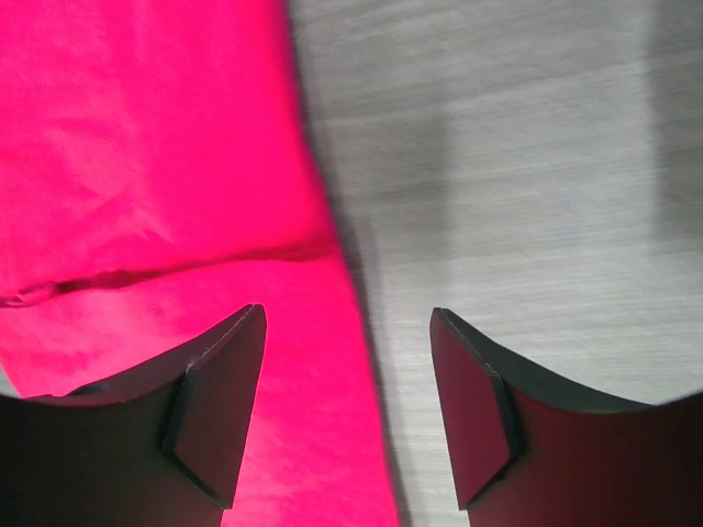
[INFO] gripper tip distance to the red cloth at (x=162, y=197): 4.8 inches
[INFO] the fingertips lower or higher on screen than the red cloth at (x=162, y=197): lower
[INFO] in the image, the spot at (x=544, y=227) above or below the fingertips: above
